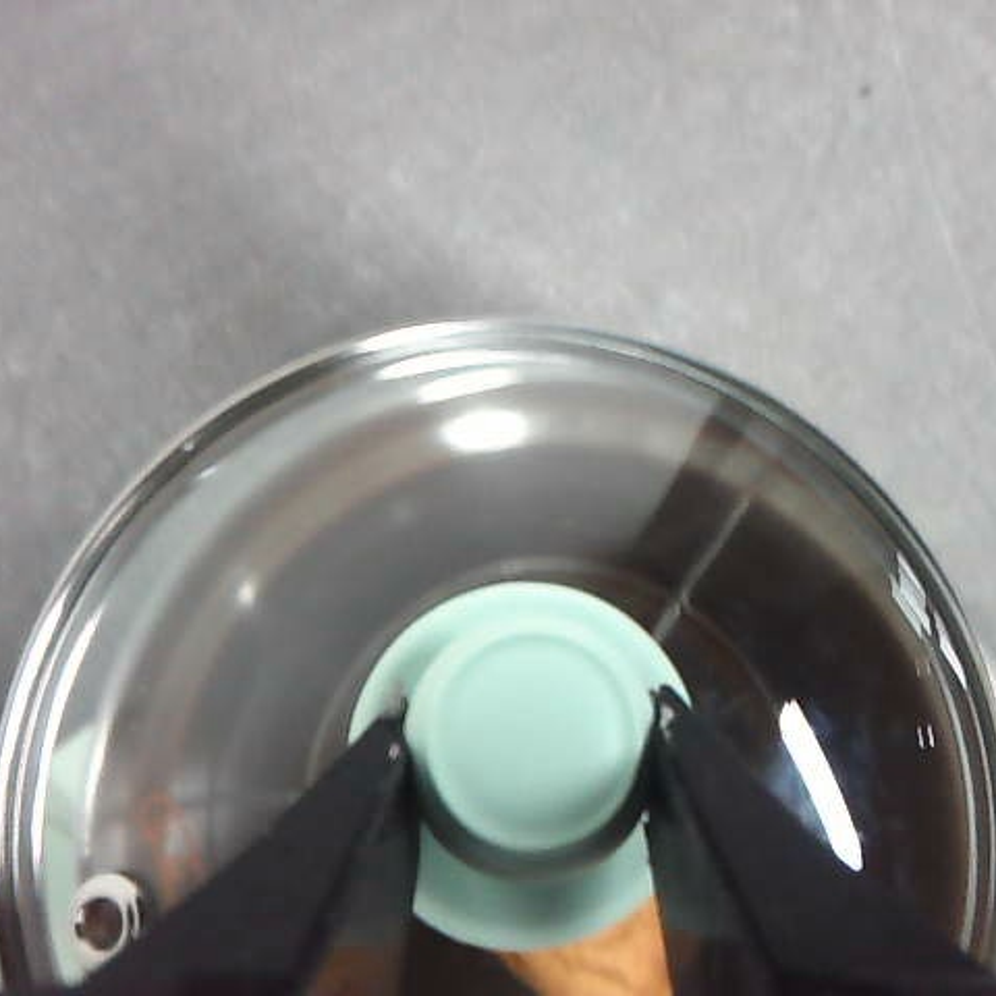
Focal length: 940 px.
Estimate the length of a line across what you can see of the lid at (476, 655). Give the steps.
Actual size: about 15.1 cm
Opposite edges: (17, 674), (967, 635)
Size in the image = sqrt((967 - 17)^2 + (674 - 635)^2) = 951 px
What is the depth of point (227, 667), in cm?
16.1
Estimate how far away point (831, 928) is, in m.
0.072
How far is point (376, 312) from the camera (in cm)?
34.6
